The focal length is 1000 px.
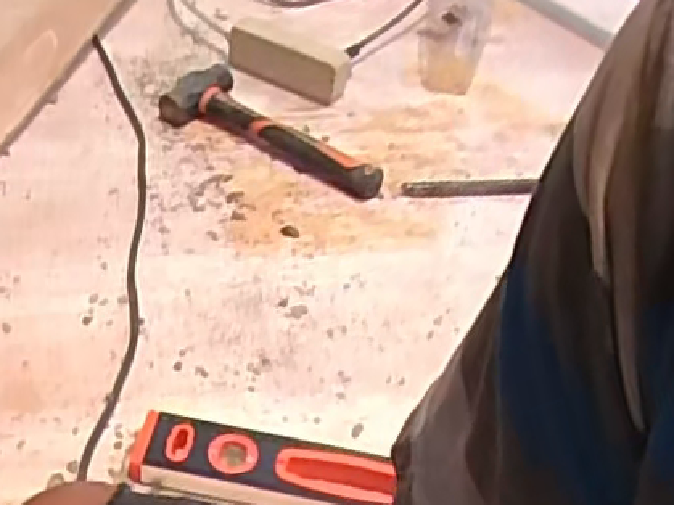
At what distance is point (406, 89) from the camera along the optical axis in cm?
129.2

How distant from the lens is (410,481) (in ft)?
1.222

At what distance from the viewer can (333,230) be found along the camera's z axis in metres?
1.065

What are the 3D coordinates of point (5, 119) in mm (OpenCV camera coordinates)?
(-376, -151, 1109)

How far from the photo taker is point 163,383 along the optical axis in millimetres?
879

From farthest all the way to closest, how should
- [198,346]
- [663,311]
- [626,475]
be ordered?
[198,346]
[626,475]
[663,311]

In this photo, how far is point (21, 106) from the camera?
111.8 cm

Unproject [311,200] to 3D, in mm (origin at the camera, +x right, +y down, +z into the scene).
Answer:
(-29, -58, 1101)

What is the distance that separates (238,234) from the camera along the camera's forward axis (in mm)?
1043

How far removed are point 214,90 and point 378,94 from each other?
214 mm

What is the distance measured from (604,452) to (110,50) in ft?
3.370

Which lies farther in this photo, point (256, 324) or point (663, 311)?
point (256, 324)

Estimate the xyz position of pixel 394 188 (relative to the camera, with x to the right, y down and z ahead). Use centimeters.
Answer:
(6.5, -7.1, 113.5)

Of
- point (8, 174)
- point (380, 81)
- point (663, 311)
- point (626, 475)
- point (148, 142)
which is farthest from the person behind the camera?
point (380, 81)

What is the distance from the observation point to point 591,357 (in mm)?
270

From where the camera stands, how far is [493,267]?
3.539ft

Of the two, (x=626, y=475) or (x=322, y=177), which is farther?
(x=322, y=177)

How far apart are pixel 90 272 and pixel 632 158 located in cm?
77.2

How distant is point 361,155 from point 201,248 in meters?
0.239

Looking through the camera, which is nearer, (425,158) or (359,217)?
(359,217)

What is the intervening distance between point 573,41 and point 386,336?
2.053 feet

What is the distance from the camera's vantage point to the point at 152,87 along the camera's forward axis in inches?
46.88

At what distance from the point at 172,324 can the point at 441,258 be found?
30.8cm
